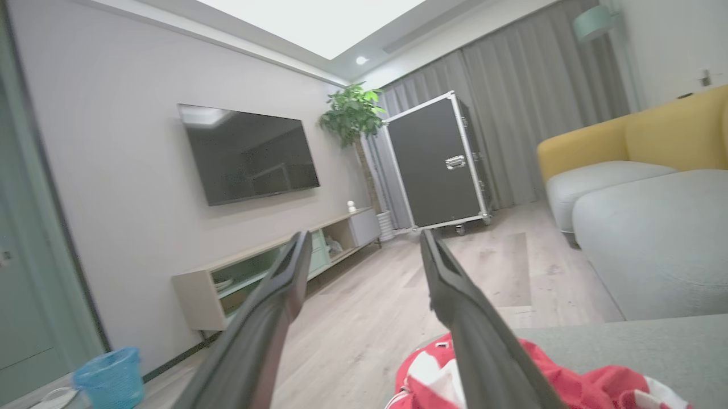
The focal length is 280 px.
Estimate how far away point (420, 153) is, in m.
2.681
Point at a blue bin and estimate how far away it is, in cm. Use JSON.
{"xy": [111, 378], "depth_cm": 120.3}
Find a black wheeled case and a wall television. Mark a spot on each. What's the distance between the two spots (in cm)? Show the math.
Black wheeled case: pixel (437, 165), depth ≈ 263.2 cm
Wall television: pixel (249, 154), depth ≈ 225.3 cm
Offset across the image ≈ 162.3 cm
Depth offset = 263.2 - 225.3 = 37.9 cm
Straight-line distance = √(offset across the image² + depth offset²) = √(162.3² + 37.9²) = 166.7 cm
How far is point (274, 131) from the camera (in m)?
2.528
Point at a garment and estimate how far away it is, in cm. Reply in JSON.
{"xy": [569, 380], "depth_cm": 22.8}
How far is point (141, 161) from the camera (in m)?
1.664
